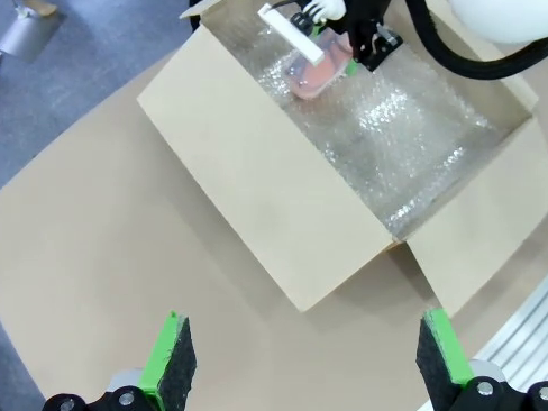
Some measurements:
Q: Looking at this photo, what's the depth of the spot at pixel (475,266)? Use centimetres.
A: About 41.9 cm.
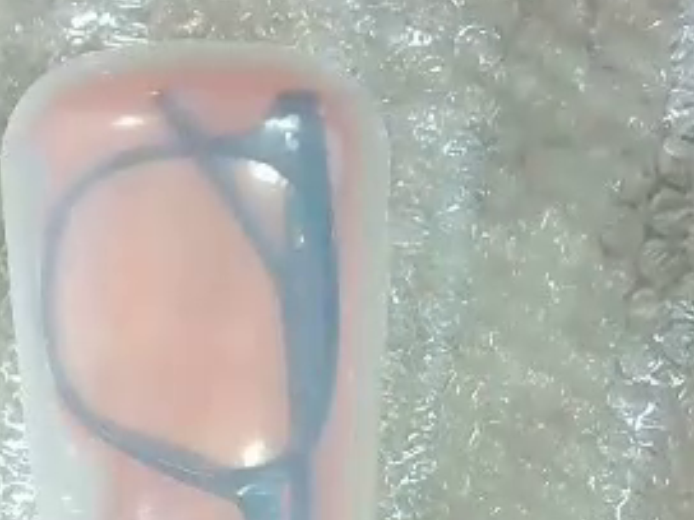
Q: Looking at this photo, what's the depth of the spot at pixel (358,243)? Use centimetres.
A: About 14.8 cm.
